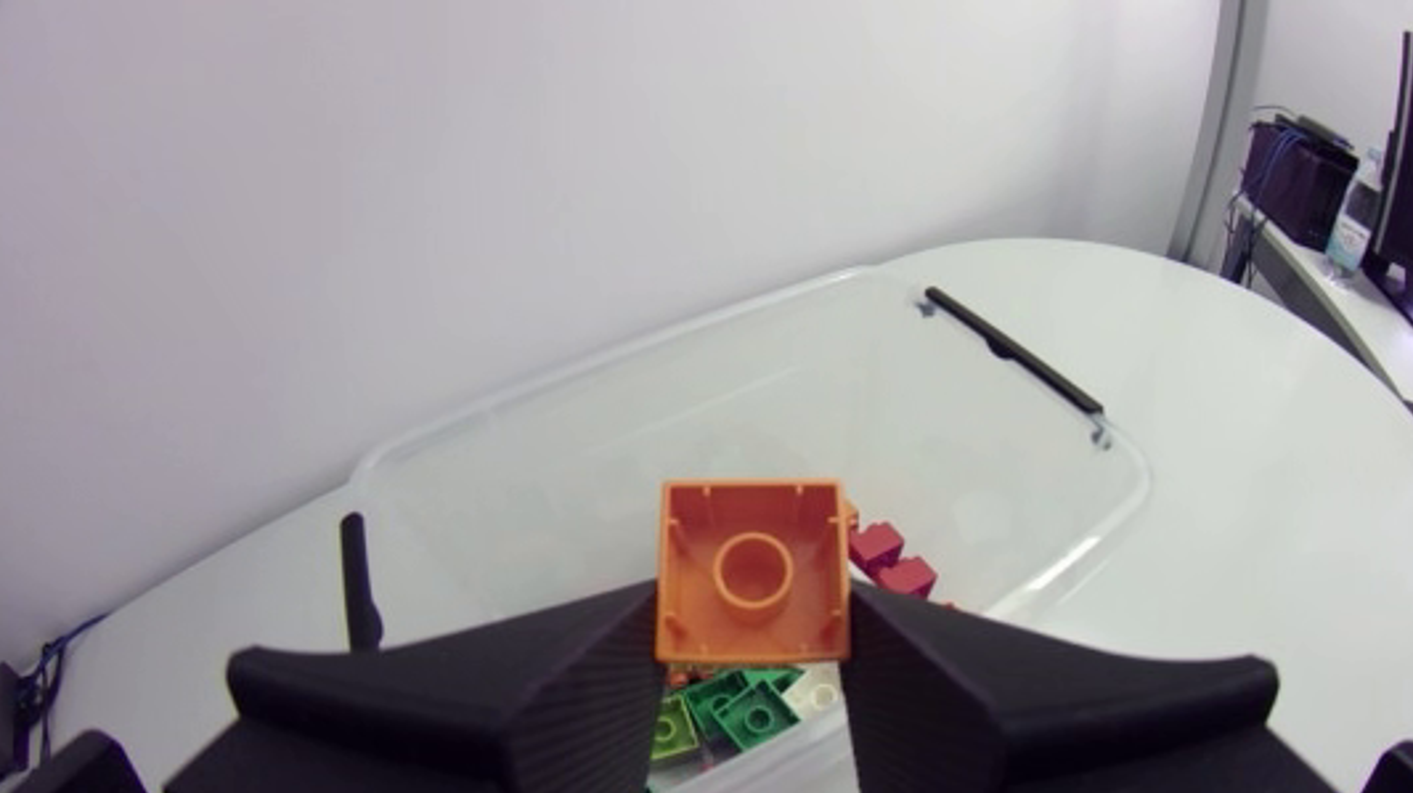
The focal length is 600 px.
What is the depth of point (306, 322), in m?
0.371
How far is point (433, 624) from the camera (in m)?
0.212
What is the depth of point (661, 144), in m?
0.464
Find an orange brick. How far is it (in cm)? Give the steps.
Position in the image: (754, 563)
Opposite edges: (754, 481), (754, 667)
Span in the image = 667 − 481 = 186 px
Physical span ≈ 3.2 cm
Distance from the camera = focal length × physical span ÷ span in the image = 600 × 3.2 ÷ 186 = 10.3 cm
